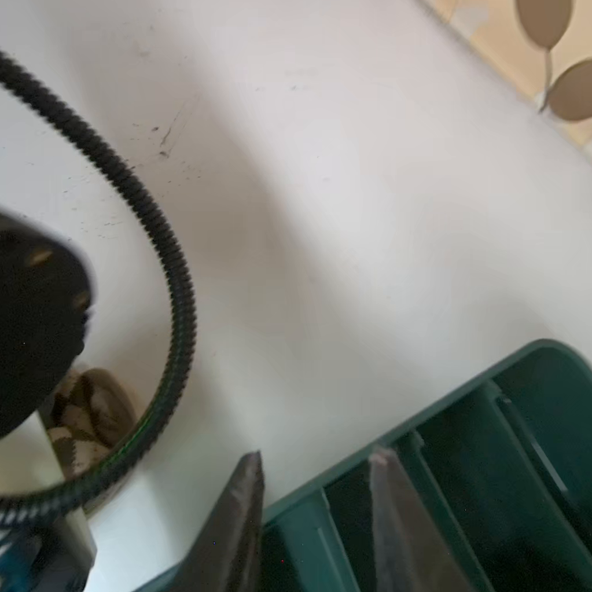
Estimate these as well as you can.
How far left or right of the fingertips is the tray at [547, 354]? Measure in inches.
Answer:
6.0 in right
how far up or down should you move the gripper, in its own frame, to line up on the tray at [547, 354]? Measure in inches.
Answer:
3.2 in down
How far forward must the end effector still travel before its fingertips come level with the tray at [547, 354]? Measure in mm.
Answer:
About 136 mm
